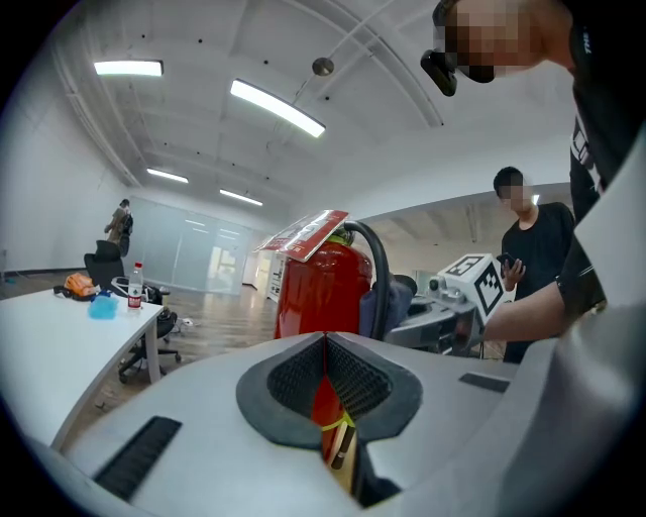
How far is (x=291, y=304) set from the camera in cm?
18.1

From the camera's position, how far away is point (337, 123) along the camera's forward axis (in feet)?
7.217

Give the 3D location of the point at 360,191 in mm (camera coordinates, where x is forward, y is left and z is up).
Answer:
(2697, -703, 1257)

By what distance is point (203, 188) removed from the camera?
396.9 cm

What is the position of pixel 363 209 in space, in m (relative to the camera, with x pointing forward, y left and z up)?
(2.587, -0.715, 0.861)

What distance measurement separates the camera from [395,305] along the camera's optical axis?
0.159 m

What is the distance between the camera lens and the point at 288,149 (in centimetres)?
303.7

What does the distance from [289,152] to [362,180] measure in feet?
6.208

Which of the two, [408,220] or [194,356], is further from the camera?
[408,220]

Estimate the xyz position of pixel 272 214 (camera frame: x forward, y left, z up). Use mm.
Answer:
(5473, 1934, 1641)

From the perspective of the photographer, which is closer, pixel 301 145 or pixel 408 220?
pixel 301 145

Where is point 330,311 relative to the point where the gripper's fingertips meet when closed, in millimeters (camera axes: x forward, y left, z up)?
(57, 0, -7)

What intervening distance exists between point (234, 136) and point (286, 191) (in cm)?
227.1

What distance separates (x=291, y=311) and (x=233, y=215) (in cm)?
558.9

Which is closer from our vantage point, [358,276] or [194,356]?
[358,276]

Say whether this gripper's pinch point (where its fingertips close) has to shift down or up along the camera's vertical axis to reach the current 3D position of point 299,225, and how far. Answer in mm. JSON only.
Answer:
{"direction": "up", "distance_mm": 105}

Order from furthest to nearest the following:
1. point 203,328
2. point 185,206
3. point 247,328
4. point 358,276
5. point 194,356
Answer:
point 185,206
point 247,328
point 203,328
point 194,356
point 358,276

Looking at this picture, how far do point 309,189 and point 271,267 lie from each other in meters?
2.952

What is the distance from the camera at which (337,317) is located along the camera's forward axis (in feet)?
0.548

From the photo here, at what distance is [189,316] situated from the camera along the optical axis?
2.067m

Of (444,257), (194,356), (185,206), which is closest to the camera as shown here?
(194,356)

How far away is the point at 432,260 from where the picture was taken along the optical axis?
524.3 centimetres

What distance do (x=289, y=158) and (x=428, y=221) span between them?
4.615 m

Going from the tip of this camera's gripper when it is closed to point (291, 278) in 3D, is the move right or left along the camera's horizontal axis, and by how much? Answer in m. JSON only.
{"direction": "left", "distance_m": 0.048}

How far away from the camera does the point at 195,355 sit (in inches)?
47.05

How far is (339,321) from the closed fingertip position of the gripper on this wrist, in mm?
61

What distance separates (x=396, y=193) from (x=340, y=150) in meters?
1.665
